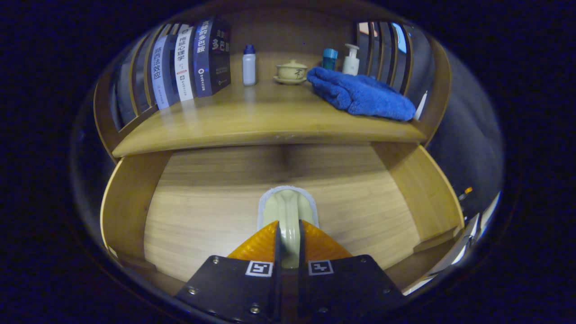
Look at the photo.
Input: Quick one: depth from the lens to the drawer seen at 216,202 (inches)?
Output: Approx. 8.0 in.
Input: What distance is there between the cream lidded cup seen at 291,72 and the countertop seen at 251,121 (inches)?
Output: Approx. 9.3 in.
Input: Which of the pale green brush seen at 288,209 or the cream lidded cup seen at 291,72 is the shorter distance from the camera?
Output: The pale green brush.
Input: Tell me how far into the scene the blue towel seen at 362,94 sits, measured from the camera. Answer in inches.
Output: Approx. 6.1 in.
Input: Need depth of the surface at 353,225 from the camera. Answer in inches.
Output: Approx. 7.6 in.
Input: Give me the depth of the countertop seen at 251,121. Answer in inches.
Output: Approx. 5.7 in.
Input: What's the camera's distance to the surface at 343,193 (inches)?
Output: Approx. 9.1 in.
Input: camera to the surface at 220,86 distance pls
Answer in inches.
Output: Approx. 10.8 in.
